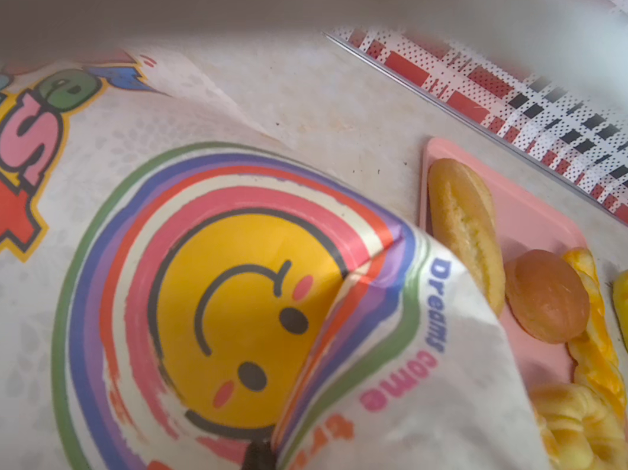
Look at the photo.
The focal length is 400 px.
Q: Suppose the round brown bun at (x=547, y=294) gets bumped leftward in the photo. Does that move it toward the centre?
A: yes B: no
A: A
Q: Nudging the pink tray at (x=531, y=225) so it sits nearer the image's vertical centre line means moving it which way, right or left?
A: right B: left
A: B
